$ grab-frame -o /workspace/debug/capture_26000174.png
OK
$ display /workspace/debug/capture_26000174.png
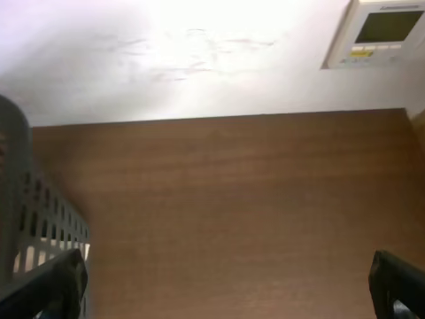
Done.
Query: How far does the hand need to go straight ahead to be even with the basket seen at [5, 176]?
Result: 13.0cm
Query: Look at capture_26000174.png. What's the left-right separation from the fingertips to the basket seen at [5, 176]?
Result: 18.1cm left
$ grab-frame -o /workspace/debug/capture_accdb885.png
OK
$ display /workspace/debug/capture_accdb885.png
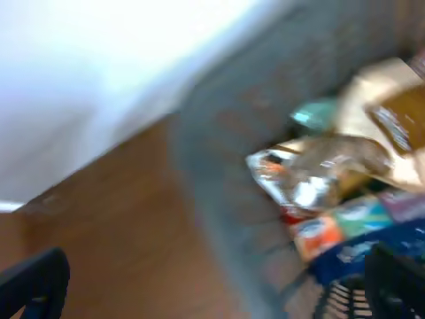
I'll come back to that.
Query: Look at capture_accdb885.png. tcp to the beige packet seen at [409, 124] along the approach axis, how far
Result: 22.8cm
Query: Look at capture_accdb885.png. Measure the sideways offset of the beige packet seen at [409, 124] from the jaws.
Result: 20.5cm right
